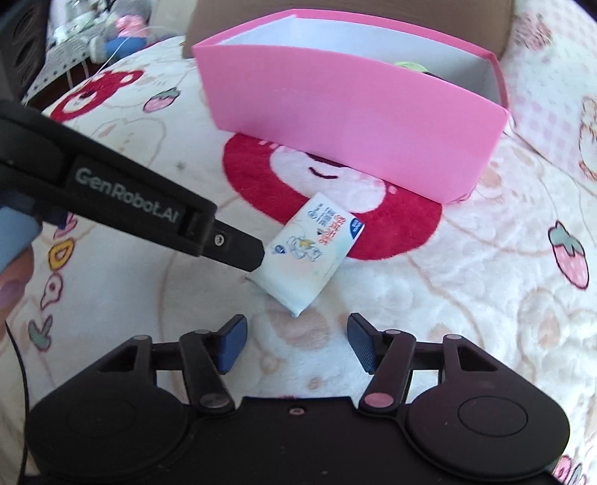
the plush blanket at 466,298 z-depth: 17.0 cm.
greater camera distance (the point at 293,437, the point at 83,240): The point at 83,240.
more remote of the point at 512,302 and the point at 221,195: The point at 221,195.
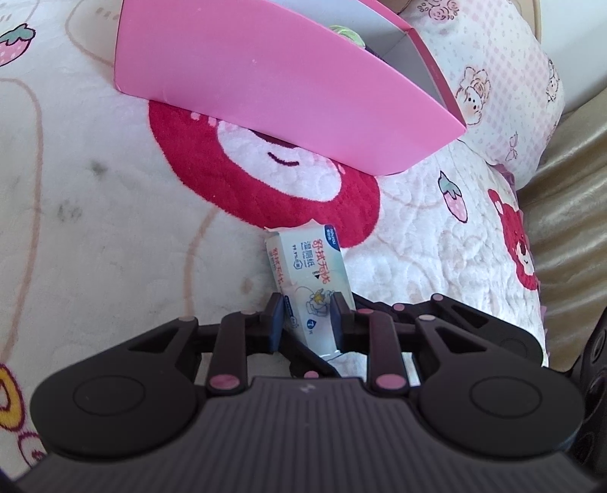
the wet-wipe pack at 309,281 z-depth: 16.0 cm.
greater camera distance (the point at 395,8, the point at 85,253): The point at 395,8.
more remote of the bed blanket at 95,228 and the point at 293,206: The point at 293,206.
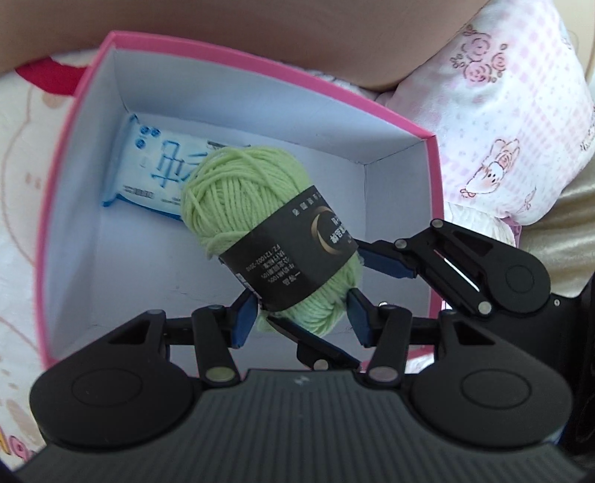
the blue-and-white tissue packet at 156,175 z-depth: 20.0 cm.
greater camera distance (the green yarn skein at 257,223, the point at 502,159): The point at 502,159.
more remote of the open pink box at 433,208 and the point at 173,104: The open pink box at 433,208.
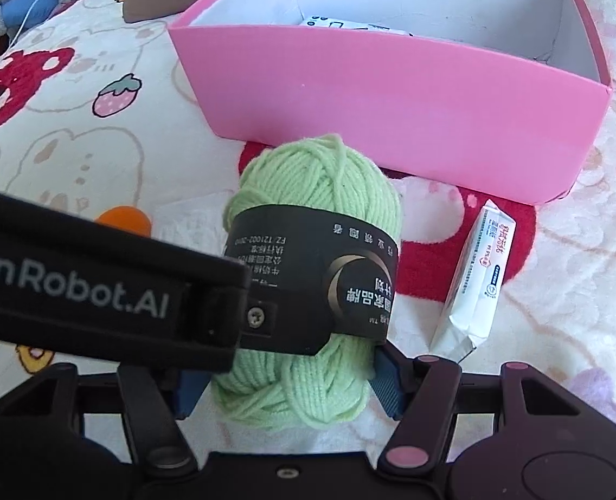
the white packet at 479,277 z-depth: 18.8 cm.
greater camera distance (the point at 229,396, the point at 430,54): The point at 430,54.
more remote of the point at 510,491 and the point at 583,384: The point at 583,384.
